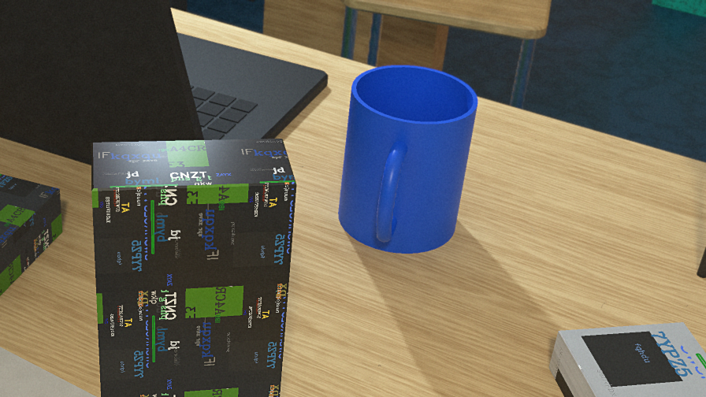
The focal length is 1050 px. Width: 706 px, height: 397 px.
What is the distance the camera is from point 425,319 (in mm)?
645

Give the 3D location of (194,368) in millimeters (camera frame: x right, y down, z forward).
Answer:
(-71, 76, 472)

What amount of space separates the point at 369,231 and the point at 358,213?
0.01 m

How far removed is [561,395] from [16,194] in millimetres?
353

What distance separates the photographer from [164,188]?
1.368ft

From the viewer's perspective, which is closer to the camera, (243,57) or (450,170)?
(450,170)

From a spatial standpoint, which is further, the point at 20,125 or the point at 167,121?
the point at 20,125

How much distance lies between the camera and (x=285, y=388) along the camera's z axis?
581 millimetres

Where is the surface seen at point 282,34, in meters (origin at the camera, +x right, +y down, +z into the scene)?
(-0.194, -0.453, 2.889)

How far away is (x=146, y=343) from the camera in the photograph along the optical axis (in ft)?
1.50

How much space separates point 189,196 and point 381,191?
0.23 m

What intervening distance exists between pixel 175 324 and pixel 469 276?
277mm

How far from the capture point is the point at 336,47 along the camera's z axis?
9.299ft

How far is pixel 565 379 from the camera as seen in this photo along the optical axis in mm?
594

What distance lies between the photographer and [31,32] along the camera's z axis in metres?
0.65

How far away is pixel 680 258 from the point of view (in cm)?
72.8

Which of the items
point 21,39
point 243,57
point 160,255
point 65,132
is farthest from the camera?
point 243,57
